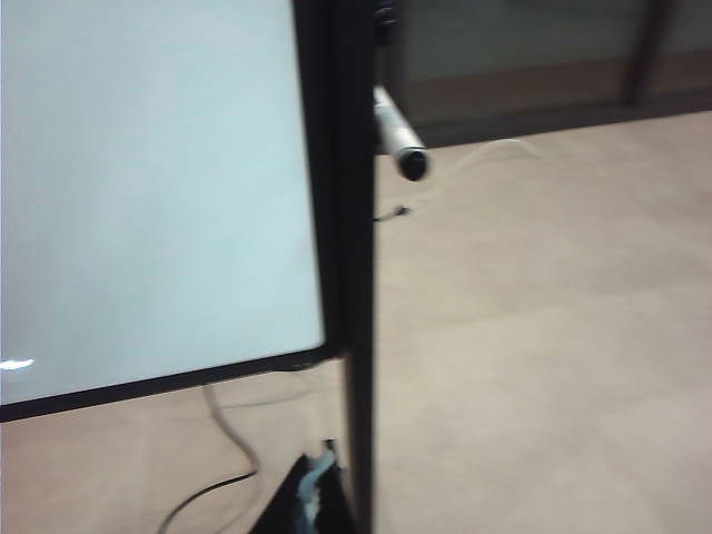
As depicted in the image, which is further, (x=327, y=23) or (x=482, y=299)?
(x=482, y=299)

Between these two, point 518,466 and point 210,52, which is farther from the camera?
point 518,466

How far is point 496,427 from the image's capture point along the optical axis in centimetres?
110.8

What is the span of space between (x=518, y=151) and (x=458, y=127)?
0.289 metres

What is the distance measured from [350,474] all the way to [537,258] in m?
1.216

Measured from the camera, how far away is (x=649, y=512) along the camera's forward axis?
96.2 cm

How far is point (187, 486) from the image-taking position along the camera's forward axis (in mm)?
1010

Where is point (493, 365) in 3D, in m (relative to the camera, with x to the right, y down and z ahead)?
(0.321, 0.246, 1.243)

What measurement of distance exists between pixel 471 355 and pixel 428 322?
0.148m

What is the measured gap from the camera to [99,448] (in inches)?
42.38

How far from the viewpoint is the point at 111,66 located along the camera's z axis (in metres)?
0.230

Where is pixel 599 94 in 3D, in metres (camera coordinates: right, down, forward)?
(0.957, -0.693, 2.057)

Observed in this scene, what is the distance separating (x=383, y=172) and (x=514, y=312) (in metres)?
0.832

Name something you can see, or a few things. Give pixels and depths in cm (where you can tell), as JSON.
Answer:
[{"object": "floor", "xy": [534, 334], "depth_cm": 132.4}, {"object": "post", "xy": [346, 223], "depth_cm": 29.7}, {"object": "board", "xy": [146, 188], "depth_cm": 26.9}, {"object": "thin black cable", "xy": [233, 481]}, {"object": "pen", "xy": [398, 141], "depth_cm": 25.0}]

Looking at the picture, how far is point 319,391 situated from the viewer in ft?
3.890

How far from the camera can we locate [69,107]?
0.771 feet

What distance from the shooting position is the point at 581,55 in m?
1.924

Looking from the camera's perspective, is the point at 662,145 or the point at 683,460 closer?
the point at 683,460
